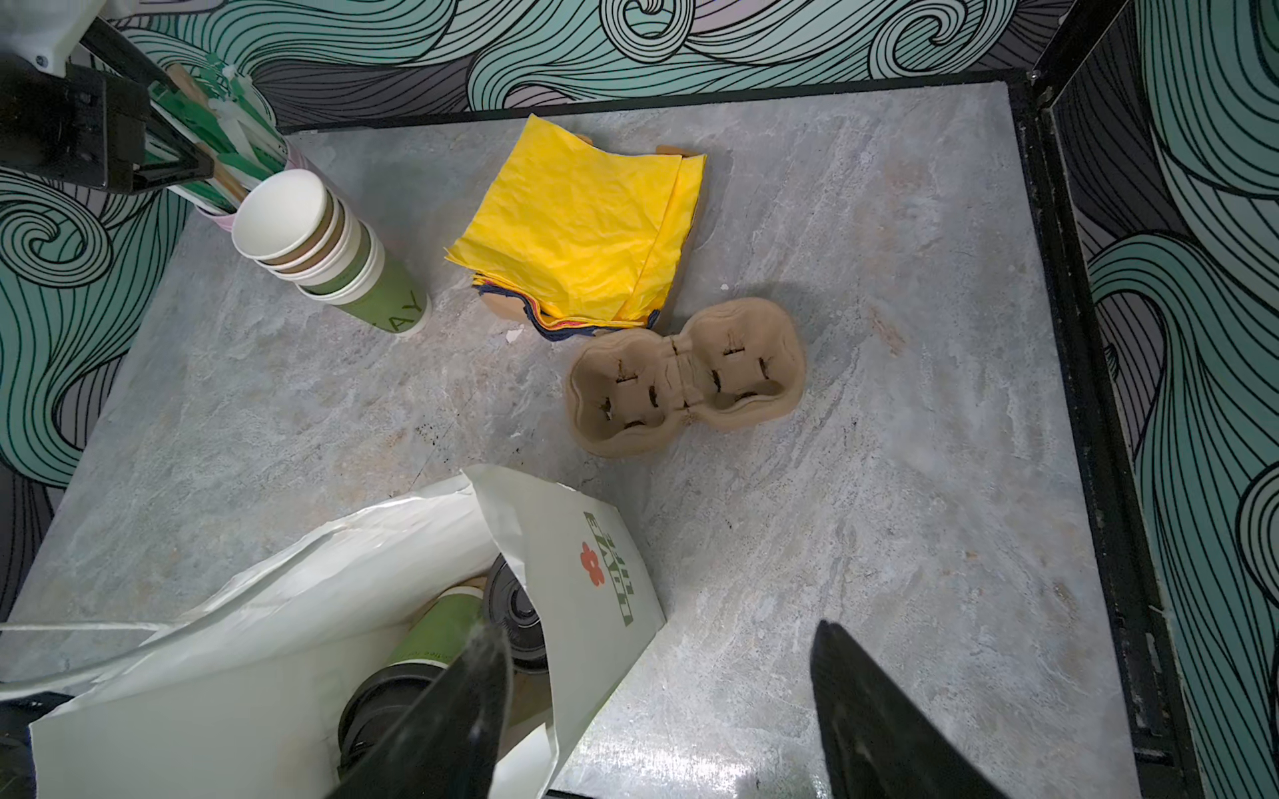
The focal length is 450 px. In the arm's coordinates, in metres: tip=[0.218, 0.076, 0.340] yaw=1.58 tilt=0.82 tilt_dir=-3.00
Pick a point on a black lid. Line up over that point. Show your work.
Black lid: pixel (508, 608)
Going straight down, the gripper lands at: (704, 589)
Gap right in the picture: about -0.129 m
Gap up in the picture: about -0.010 m
Picture right, in the arm's axes = (cos(yaw), sin(yaw)) = (cos(1.58), sin(1.58)) = (-0.009, 1.000)
Picture up, in the arm's axes = (-sin(yaw), cos(yaw)) = (-1.000, -0.009)
Move = gap right * picture right + gap up * picture up = -0.129 * (-0.009, 1.000) + (-0.010) * (-1.000, -0.009) = (0.011, -0.129) m
New position = tip + move = (0.218, 0.076) + (0.011, -0.129) = (0.229, -0.053) m
Length of the move = sqrt(0.011^2 + (-0.129)^2) = 0.129 m
Lined up to begin with (within 0.02 m)? 0.129 >= 0.02, so no
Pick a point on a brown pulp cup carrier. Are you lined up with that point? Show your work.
Brown pulp cup carrier: pixel (721, 375)
Going straight down, the gripper lands at: (704, 589)
Gap right in the picture: about 0.025 m
Gap up in the picture: about 0.184 m
Picture right, in the arm's axes = (cos(yaw), sin(yaw)) = (cos(1.58), sin(1.58)) = (-0.009, 1.000)
Picture up, in the arm's axes = (-sin(yaw), cos(yaw)) = (-1.000, -0.009)
Move = gap right * picture right + gap up * picture up = 0.025 * (-0.009, 1.000) + 0.184 * (-1.000, -0.009) = (-0.184, 0.023) m
New position = tip + move = (0.218, 0.076) + (-0.184, 0.023) = (0.034, 0.099) m
Length of the move = sqrt((-0.184)^2 + 0.023^2) = 0.185 m
Lined up (within 0.02 m)? 0.185 >= 0.02, so no
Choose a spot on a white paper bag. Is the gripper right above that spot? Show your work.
White paper bag: pixel (215, 720)
Going straight down, the gripper lands at: (704, 589)
Gap right in the picture: about -0.258 m
Gap up in the picture: about -0.058 m
Picture right, in the arm's axes = (cos(yaw), sin(yaw)) = (cos(1.58), sin(1.58)) = (-0.009, 1.000)
Picture up, in the arm's axes = (-sin(yaw), cos(yaw)) = (-1.000, -0.009)
Move = gap right * picture right + gap up * picture up = -0.258 * (-0.009, 1.000) + (-0.058) * (-1.000, -0.009) = (0.060, -0.257) m
New position = tip + move = (0.218, 0.076) + (0.060, -0.257) = (0.278, -0.181) m
Length of the move = sqrt(0.060^2 + (-0.257)^2) = 0.264 m
Lined up (within 0.02 m)? 0.264 >= 0.02, so no
